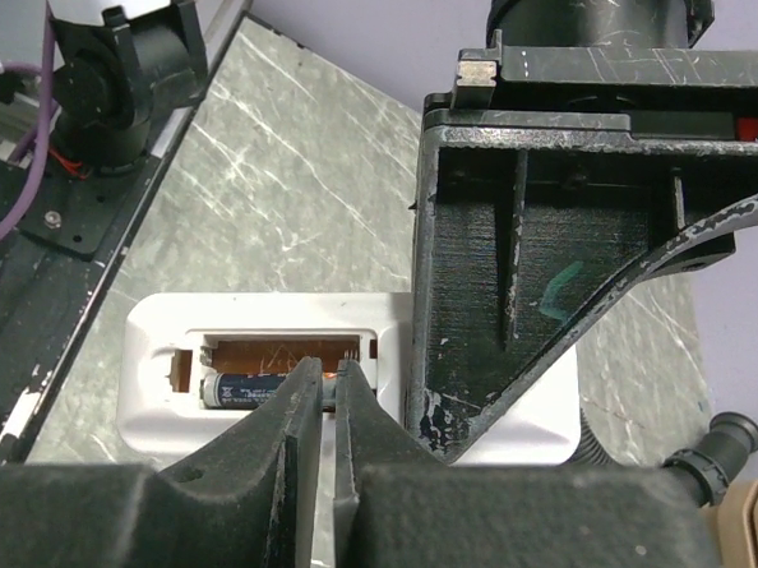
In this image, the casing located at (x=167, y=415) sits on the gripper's left.
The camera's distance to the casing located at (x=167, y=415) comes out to 154 mm.
